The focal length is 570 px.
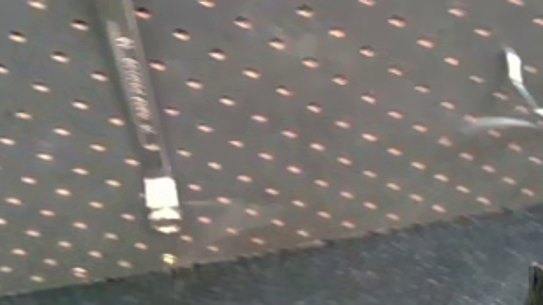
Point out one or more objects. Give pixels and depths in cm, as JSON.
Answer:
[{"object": "slim silver metal wrench", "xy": [127, 39], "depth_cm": 23.0}]

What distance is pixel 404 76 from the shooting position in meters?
0.27

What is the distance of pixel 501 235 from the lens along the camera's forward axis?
0.34 m

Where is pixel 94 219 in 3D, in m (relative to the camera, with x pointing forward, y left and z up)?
(0.304, 0.095, -0.035)

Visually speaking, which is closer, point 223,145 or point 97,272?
point 223,145

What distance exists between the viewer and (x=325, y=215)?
0.33 meters

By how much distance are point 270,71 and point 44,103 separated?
10.1cm

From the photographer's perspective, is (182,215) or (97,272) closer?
(182,215)

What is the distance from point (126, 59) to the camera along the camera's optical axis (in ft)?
0.78

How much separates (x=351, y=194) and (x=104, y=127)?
138mm

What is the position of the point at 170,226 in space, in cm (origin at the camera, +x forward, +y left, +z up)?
(31.7, 5.6, -4.0)

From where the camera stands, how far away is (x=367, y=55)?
254mm

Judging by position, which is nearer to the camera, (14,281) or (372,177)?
(372,177)

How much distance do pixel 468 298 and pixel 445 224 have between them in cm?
4.4

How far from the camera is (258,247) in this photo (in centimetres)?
34.1

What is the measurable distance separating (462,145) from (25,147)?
0.22 meters

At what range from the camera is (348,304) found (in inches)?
12.78

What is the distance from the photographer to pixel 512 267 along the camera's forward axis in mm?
329
